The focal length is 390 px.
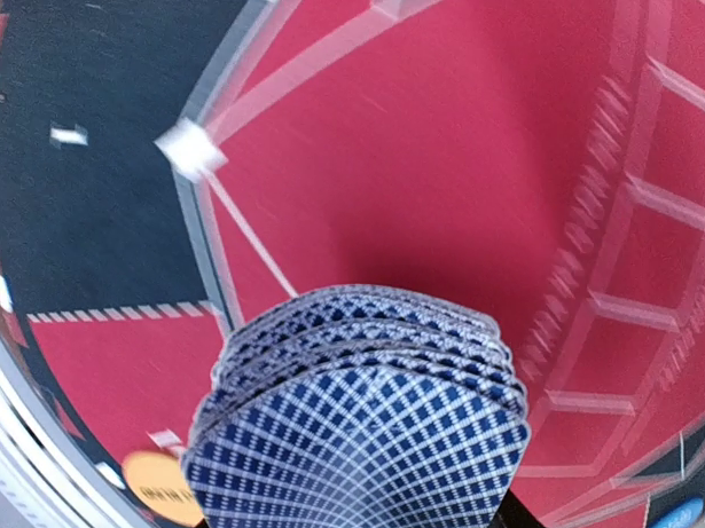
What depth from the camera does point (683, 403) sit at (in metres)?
0.12

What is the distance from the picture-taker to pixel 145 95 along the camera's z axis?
0.09 metres

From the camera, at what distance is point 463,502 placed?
6.4 centimetres

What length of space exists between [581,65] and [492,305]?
0.07 metres

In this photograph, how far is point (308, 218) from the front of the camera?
0.10 metres

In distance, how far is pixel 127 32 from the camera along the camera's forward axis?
84mm

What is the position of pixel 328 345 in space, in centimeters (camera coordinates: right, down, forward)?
(-0.4, 1.4, 6.4)

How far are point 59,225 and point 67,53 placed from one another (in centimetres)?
5.5

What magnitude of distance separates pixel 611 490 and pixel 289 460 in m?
0.17

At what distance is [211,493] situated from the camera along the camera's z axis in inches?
2.24

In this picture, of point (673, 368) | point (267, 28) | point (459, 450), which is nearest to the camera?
point (459, 450)

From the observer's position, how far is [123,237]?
103mm

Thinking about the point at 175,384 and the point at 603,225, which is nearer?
the point at 603,225

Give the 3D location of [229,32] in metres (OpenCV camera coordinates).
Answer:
(-0.032, -0.059, 0.085)

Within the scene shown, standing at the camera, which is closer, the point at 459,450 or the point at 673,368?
the point at 459,450

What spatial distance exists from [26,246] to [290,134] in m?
0.11

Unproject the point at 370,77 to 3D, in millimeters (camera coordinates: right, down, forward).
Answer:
(4, -45, 88)

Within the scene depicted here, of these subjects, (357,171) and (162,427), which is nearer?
(357,171)

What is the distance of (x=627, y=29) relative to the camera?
77mm

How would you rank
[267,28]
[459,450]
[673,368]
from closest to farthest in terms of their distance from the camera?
1. [459,450]
2. [267,28]
3. [673,368]

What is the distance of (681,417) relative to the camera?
4.67 inches

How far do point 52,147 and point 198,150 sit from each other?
0.06 meters

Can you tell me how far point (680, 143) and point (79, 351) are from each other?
0.22 meters
